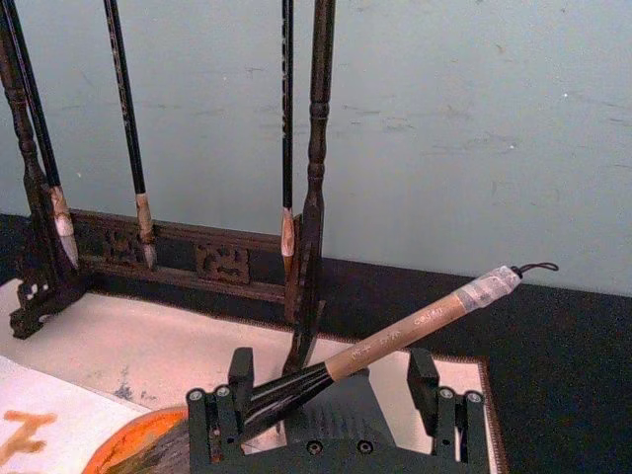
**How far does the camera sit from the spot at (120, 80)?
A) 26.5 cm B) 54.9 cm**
A)

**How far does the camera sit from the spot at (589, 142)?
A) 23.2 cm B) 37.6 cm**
B)

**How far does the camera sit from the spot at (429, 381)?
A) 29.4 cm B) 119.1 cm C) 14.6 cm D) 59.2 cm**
C)

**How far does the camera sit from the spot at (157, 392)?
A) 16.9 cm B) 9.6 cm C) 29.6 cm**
C)

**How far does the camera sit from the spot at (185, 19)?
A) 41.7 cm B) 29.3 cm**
A)

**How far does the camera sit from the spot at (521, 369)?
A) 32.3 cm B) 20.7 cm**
A)

